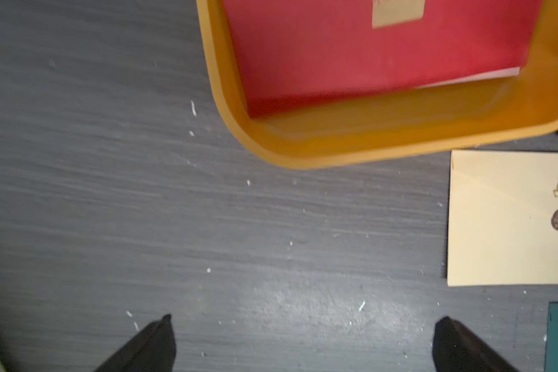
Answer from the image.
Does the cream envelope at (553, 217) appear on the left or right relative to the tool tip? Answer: right
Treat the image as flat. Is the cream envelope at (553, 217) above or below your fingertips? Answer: above
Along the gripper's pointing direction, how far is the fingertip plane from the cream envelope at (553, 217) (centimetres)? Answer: 14.8 centimetres
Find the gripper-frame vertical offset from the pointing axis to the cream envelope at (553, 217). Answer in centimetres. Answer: down: 5.3 centimetres
